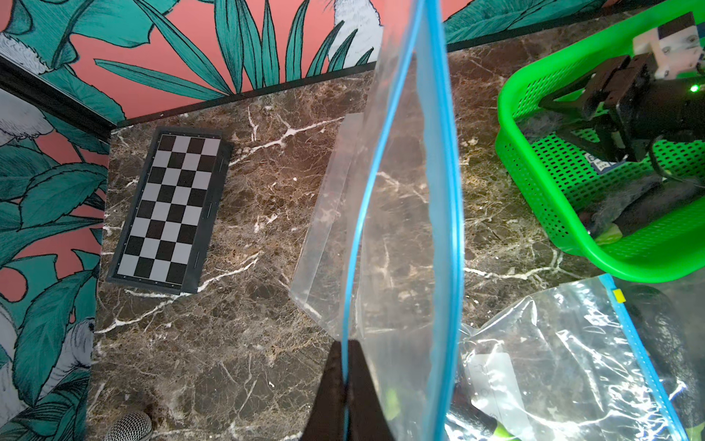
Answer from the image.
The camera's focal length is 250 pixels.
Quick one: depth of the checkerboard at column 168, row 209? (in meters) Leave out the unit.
0.392
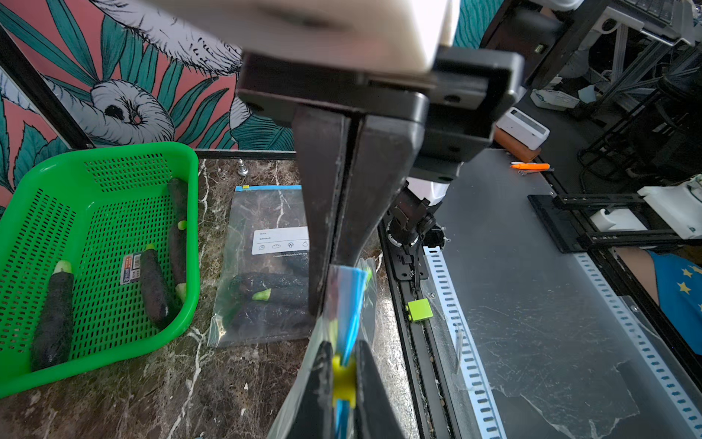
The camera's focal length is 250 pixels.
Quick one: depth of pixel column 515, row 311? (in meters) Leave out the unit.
0.507
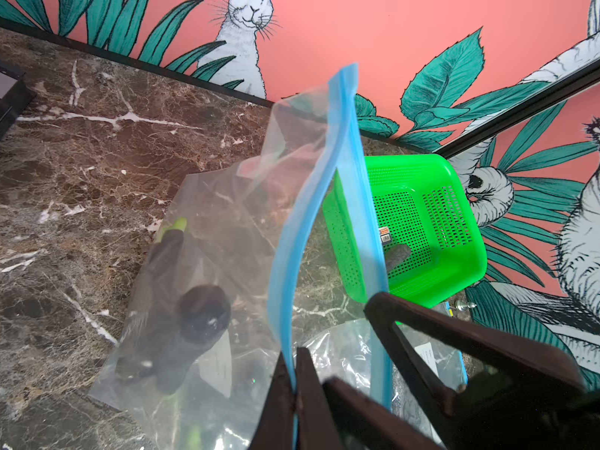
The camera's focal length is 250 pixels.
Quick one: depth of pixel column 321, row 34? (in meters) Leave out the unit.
0.426
